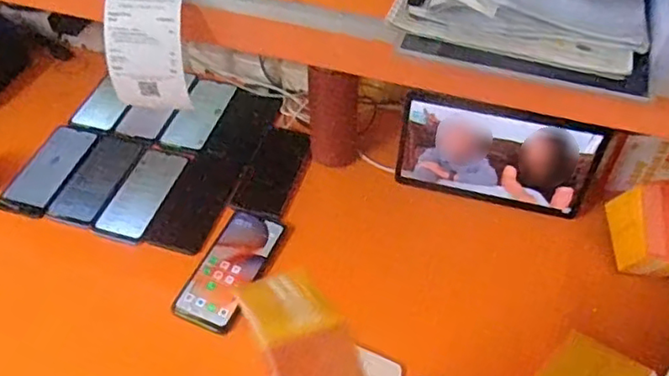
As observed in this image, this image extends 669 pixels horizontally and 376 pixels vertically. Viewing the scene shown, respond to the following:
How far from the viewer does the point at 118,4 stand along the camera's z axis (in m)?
0.591

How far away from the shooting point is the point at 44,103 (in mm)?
999

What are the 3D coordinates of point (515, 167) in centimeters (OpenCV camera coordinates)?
(23.4, -2.7, 79.1)

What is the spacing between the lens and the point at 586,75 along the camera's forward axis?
1.715ft

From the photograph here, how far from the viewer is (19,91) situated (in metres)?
0.986

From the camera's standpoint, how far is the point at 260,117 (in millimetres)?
939

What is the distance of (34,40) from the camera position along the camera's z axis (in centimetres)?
98.4

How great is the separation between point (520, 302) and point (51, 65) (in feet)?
2.656

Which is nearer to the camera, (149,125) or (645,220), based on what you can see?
(645,220)

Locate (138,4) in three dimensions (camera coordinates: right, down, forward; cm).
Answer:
(-19.0, -17.8, 59.3)

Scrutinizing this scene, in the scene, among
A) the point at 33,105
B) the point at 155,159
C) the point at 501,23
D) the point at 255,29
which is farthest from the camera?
the point at 33,105

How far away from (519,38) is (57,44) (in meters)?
0.773

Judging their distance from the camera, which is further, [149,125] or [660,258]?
[149,125]

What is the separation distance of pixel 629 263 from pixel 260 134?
1.743 feet

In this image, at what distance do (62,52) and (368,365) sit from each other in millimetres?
715

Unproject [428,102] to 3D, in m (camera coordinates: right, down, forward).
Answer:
(0.117, -0.106, 0.761)

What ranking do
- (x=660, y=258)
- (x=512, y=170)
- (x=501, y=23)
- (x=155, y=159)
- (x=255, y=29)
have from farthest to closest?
(x=155, y=159), (x=512, y=170), (x=660, y=258), (x=255, y=29), (x=501, y=23)

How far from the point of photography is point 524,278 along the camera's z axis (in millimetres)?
750

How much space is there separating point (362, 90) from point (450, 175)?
0.739ft

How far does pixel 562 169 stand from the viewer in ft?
2.529

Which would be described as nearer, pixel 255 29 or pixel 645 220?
pixel 255 29

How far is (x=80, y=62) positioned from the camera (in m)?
1.010

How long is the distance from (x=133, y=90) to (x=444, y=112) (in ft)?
1.205
